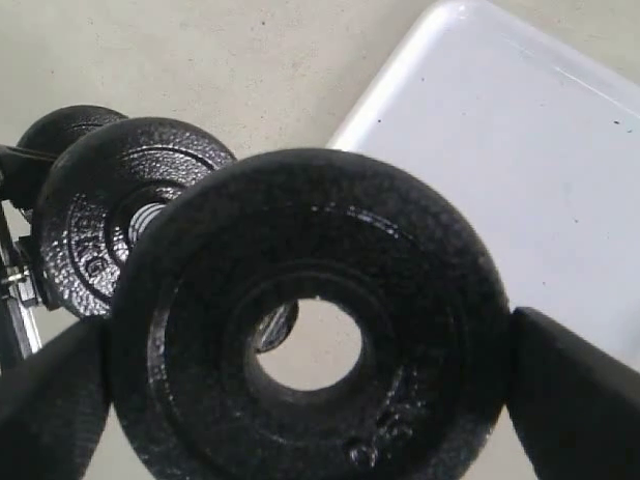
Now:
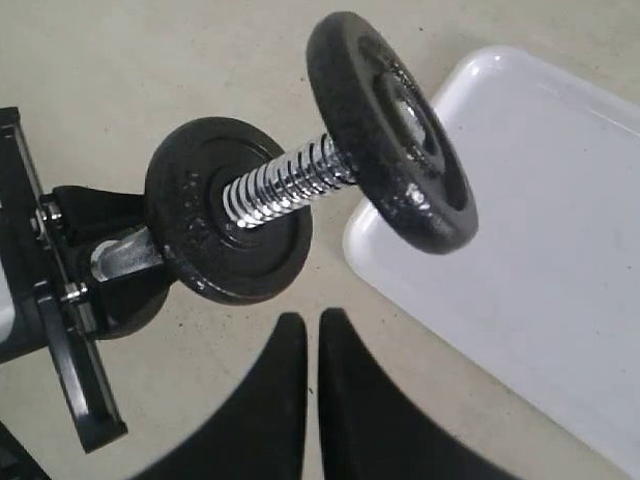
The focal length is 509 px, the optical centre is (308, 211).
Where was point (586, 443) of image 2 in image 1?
hidden
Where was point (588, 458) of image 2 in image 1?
hidden
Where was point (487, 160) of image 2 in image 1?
[447, 111]
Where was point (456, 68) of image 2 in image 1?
[421, 17]
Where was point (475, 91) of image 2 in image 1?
[440, 41]
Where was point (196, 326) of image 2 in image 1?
hidden
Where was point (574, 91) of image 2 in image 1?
[535, 44]
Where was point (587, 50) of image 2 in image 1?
[551, 3]
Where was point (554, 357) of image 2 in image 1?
hidden
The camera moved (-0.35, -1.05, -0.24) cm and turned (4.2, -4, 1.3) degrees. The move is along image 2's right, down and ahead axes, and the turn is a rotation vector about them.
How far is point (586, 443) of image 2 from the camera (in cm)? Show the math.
Same point in image 1: hidden, so can't triangulate
Depth ≈ 31.3 cm
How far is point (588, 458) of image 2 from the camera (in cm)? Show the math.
Same point in image 1: hidden, so can't triangulate
Depth ≈ 31.6 cm
